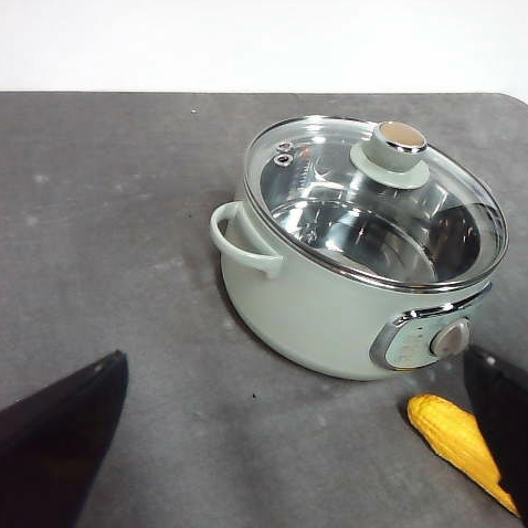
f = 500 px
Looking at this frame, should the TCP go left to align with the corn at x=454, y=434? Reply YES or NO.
NO
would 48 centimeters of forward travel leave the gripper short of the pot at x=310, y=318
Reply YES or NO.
NO
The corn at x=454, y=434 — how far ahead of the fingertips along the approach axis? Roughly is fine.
about 21 centimeters
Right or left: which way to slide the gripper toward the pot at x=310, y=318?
right
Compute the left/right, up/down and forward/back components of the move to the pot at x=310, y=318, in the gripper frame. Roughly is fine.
1 centimeter right, 11 centimeters down, 24 centimeters forward
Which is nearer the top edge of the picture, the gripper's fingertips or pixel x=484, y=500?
the gripper's fingertips
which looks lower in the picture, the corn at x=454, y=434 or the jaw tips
the corn at x=454, y=434
